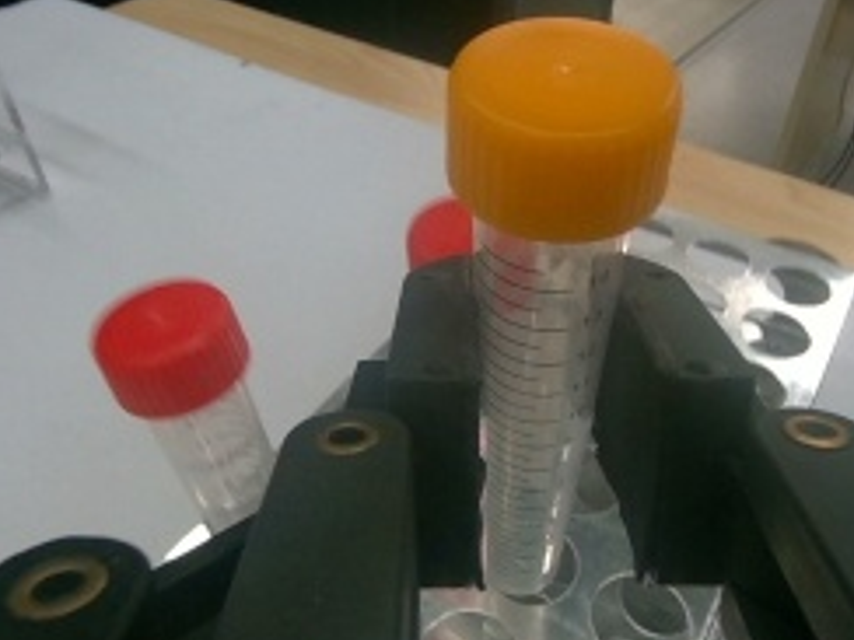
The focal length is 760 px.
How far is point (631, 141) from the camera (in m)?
0.063
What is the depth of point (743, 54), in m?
2.183
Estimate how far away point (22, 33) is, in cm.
50.8
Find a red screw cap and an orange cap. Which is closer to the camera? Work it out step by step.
Red screw cap: at (169, 347), depth ≈ 10.8 cm
Orange cap: at (526, 127), depth ≈ 6.3 cm
Comparison: 6.3 < 10.8
Closer: orange cap
